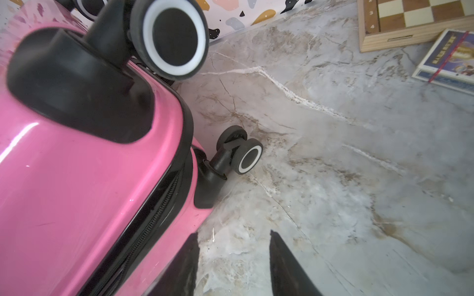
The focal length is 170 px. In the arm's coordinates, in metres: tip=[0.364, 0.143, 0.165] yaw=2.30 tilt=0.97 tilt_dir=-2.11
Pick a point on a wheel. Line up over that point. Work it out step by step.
Wheel: pixel (246, 157)
Where the gripper would land: (279, 235)
Error right in the picture ≈ -0.028 m
Error up in the picture ≈ 0.092 m
Picture right, in the arm's axes = (cos(yaw), sin(yaw)) = (cos(2.30), sin(2.30)) = (-0.666, 0.746)
Picture up, in the arm's axes = (-sin(yaw), cos(yaw)) = (-0.746, -0.666)
Move = error right · picture right + error up · picture up = -0.028 · (-0.666, 0.746) + 0.092 · (-0.746, -0.666) = (-0.050, -0.082) m
Target = tip + move = (0.364, 0.143) + (-0.050, -0.082) = (0.314, 0.061) m
Length of the move = √((-0.050)² + (-0.082)²) = 0.096 m
Lined up to begin with (within 0.02 m)? 0.096 ≥ 0.02, so no
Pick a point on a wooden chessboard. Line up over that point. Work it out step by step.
Wooden chessboard: pixel (395, 23)
Where the gripper would land: (279, 235)
Error right in the picture ≈ 0.185 m
Error up in the picture ≈ 0.241 m
Picture right, in the arm's axes = (cos(yaw), sin(yaw)) = (cos(2.30), sin(2.30)) = (-0.666, 0.746)
Picture up, in the arm's axes = (-sin(yaw), cos(yaw)) = (-0.746, -0.666)
Move = error right · picture right + error up · picture up = 0.185 · (-0.666, 0.746) + 0.241 · (-0.746, -0.666) = (-0.303, -0.022) m
Target = tip + move = (0.364, 0.143) + (-0.303, -0.022) = (0.061, 0.121) m
Length of the move = √((-0.303)² + (-0.022)²) = 0.304 m
Lined up to begin with (within 0.02 m)? 0.304 ≥ 0.02, so no
